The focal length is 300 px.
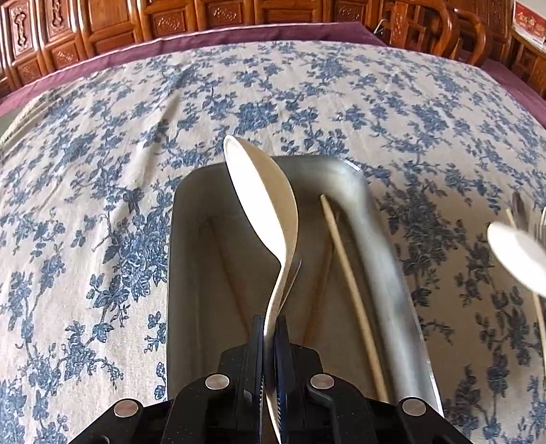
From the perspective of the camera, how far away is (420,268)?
0.668ft

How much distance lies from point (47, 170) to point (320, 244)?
1.102 feet

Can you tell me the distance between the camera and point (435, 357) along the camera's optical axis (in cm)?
16.1

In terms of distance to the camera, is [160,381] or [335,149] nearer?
[160,381]

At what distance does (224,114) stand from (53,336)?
28.7 cm

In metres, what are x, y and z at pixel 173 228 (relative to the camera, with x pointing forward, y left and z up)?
(0.159, 0.056, -0.003)

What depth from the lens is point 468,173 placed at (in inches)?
10.79

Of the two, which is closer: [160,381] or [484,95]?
[160,381]

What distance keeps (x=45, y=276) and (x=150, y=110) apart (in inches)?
9.58

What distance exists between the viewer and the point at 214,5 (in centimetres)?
89.2

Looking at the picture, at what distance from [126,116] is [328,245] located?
312 mm

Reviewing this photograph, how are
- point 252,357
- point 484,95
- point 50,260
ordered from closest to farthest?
point 252,357
point 50,260
point 484,95

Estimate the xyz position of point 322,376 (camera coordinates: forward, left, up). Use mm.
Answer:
(77, -15, -45)

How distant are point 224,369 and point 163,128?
0.980ft

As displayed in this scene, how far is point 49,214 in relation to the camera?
0.238 metres

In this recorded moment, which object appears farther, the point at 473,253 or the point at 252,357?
the point at 473,253

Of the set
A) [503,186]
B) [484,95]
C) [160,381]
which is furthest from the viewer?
[484,95]

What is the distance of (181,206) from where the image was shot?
0.175 metres

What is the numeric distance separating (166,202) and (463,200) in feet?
0.923

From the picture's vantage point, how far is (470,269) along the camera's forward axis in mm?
202

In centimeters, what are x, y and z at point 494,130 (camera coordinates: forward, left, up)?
(34.2, -33.7, 15.0)

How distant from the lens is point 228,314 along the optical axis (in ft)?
0.600

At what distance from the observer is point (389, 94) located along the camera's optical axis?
37.1 centimetres
